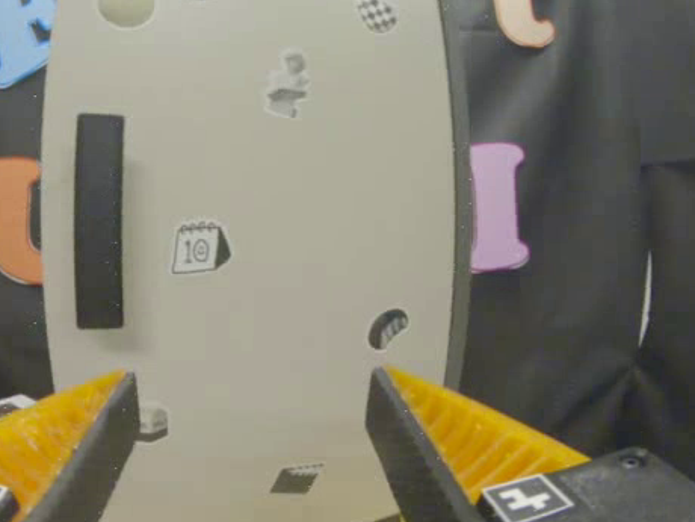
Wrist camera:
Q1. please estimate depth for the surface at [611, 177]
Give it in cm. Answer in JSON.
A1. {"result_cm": 102.7}

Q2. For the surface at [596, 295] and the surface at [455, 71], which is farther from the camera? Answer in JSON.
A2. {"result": "surface at [596, 295]"}

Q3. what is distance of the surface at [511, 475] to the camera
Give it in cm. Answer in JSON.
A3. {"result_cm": 10.4}

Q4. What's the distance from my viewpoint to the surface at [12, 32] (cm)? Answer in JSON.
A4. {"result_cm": 78.8}

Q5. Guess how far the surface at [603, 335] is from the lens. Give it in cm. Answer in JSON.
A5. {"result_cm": 108.3}

